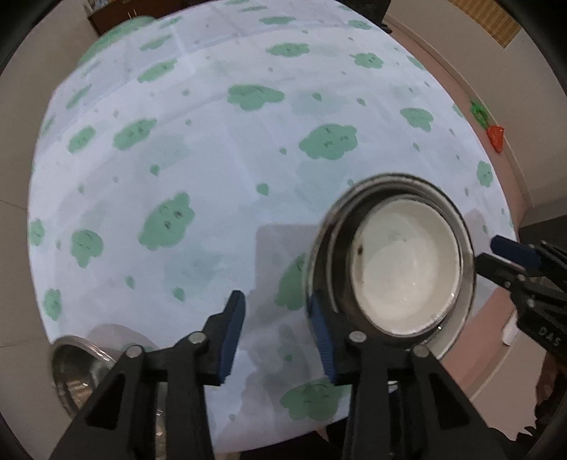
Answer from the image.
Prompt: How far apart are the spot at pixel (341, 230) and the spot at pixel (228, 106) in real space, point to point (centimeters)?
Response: 19.2 cm

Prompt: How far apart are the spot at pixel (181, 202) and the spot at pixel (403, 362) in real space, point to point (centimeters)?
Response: 21.1 cm

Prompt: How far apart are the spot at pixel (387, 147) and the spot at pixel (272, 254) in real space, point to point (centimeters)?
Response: 18.0 cm

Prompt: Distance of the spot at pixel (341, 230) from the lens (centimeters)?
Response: 13.4 cm

